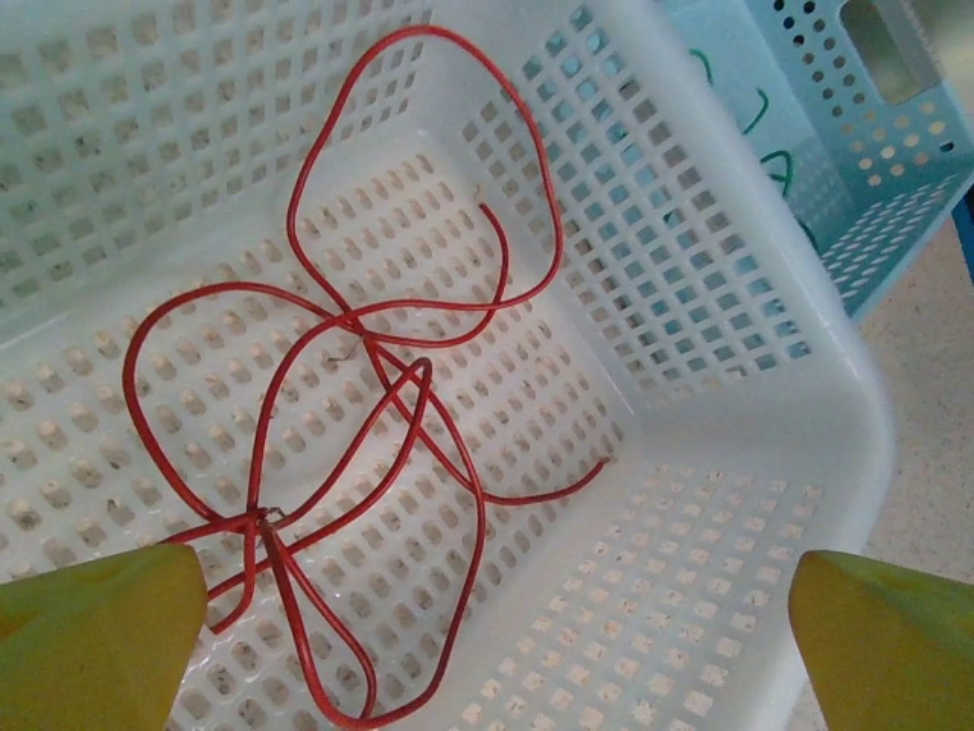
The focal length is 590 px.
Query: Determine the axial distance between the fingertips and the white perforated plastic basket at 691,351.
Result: Roughly 6.9 inches
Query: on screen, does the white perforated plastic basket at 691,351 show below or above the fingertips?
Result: Above
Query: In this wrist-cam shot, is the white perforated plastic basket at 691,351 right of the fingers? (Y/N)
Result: Y
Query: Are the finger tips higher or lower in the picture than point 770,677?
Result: Higher
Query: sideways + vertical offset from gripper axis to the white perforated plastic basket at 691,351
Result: Right 3.5 inches, down 1.7 inches
